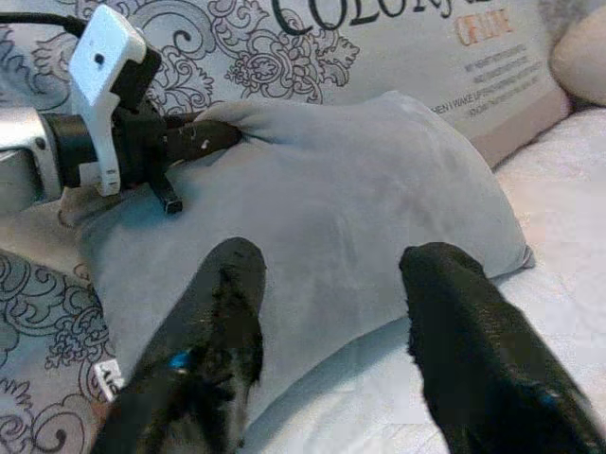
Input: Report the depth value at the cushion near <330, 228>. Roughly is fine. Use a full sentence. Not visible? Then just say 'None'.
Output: The estimated depth of the cushion near <330, 228> from the camera is 0.28 metres.
